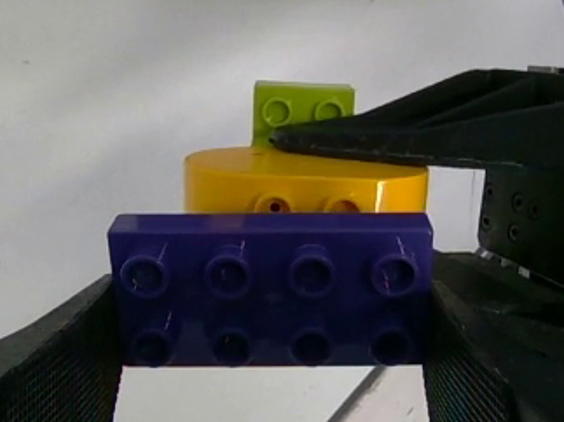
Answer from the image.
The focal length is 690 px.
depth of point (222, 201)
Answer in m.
0.158 m.
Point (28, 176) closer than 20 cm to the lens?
No.
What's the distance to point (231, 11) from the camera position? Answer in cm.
44.5 cm.
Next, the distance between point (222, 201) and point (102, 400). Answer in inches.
2.1 in.
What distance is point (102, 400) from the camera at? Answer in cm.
12.8 cm.
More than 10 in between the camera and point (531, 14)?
Yes.
